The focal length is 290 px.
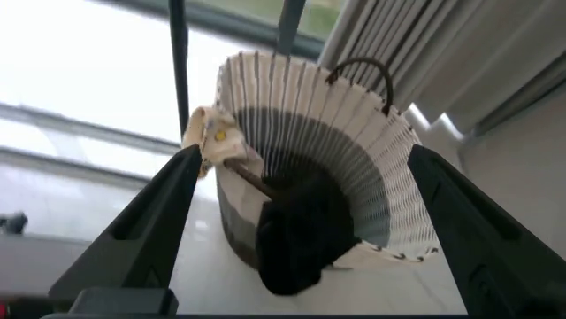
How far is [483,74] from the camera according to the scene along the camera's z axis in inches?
44.35

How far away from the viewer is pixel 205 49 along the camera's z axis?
50.83 inches

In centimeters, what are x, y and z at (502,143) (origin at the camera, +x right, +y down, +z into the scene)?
(90.4, -6.2, 115.5)

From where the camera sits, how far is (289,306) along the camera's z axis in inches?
32.63

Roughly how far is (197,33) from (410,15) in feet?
2.987

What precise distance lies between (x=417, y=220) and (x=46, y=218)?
930 mm

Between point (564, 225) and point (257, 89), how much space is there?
107.6cm

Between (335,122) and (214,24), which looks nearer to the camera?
(335,122)

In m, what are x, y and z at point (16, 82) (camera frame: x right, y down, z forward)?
(-0.911, -0.260, 0.952)

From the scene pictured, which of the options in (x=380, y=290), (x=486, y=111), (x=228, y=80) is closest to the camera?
(x=228, y=80)

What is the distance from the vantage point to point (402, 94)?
122.8cm

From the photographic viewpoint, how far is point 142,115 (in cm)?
102.1

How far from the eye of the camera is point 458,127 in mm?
1306

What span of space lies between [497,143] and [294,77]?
1.015 m

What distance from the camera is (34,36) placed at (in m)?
1.072

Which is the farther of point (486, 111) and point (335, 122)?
point (486, 111)

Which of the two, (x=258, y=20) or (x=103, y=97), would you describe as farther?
(x=258, y=20)

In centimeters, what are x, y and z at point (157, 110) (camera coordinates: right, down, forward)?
(-46.3, -18.1, 105.0)

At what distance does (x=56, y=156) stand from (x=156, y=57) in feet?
1.836

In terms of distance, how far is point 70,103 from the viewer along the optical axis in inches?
38.07

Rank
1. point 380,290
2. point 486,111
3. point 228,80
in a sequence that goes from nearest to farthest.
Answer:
point 228,80, point 380,290, point 486,111

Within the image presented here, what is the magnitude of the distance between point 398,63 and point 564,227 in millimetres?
784

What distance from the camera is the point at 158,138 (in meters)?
0.990
